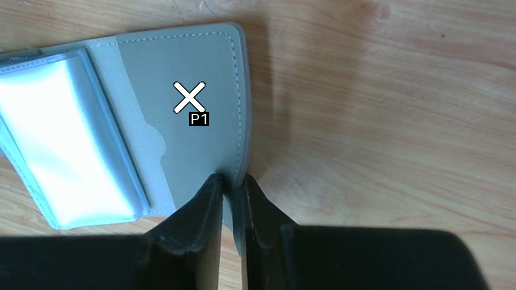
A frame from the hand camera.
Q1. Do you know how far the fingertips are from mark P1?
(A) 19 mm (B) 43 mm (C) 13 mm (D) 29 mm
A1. B

